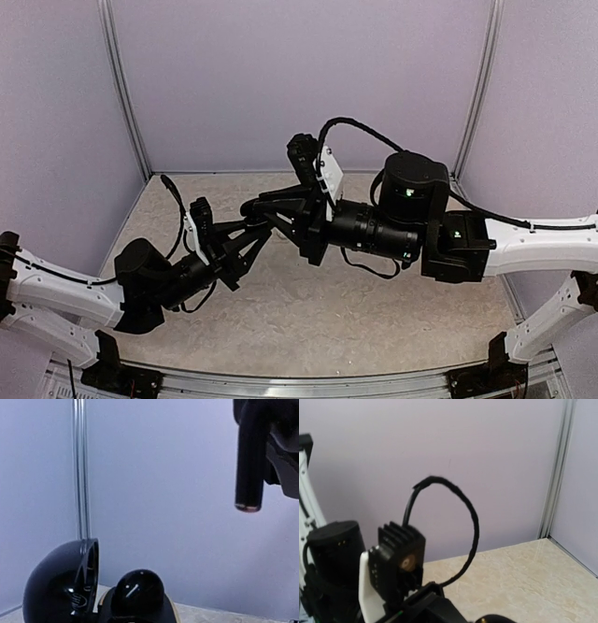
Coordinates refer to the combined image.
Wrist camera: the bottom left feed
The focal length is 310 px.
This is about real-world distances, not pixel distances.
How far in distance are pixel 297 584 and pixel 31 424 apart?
0.79 meters

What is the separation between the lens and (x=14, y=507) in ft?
2.41

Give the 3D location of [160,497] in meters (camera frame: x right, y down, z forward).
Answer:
(0.028, -0.037, 0.838)

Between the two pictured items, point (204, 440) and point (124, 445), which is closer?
point (204, 440)

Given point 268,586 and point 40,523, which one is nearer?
point 268,586

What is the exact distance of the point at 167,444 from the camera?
803 millimetres

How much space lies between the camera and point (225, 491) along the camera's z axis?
749 millimetres

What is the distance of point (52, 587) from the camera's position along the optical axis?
85 millimetres

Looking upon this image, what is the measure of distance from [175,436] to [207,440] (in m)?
0.09

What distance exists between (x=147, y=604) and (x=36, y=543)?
794 mm

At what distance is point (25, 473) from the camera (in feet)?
2.49

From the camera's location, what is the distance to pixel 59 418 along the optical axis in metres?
0.85

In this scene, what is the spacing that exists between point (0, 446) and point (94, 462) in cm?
30.8

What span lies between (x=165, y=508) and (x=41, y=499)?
1.108 ft

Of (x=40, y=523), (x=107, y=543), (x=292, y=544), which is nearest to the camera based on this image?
(x=292, y=544)

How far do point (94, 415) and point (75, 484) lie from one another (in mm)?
221

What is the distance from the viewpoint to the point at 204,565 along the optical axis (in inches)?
31.73

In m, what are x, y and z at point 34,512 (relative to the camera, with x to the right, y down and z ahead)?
(-0.309, 0.004, 0.797)

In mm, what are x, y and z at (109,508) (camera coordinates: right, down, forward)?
(-121, -7, 923)

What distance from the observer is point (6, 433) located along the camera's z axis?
2.281 ft

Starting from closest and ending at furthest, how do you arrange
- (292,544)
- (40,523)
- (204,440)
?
(292,544), (204,440), (40,523)

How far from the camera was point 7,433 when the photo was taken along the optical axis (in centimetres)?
69.6
